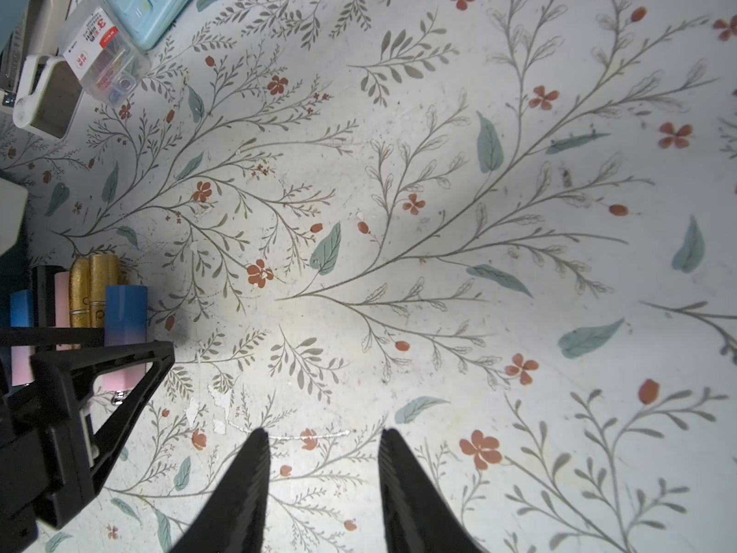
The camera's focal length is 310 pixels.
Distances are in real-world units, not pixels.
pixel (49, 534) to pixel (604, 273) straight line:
0.423 meters
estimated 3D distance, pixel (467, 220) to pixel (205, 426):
0.214 meters
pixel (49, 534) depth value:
0.217 meters
